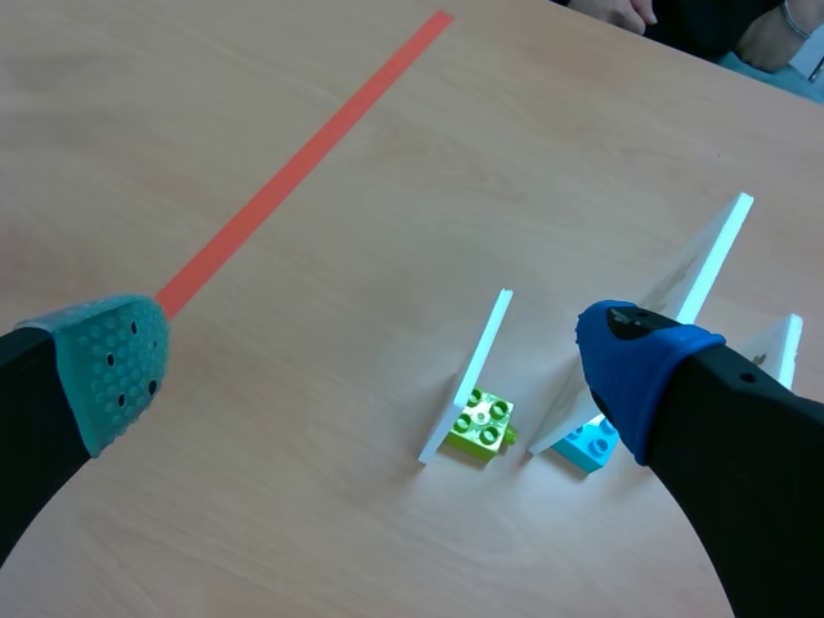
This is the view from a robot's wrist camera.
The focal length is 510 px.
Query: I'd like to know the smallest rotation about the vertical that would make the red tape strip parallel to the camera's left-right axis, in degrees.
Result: 61 deg
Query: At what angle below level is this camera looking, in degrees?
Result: 61 deg
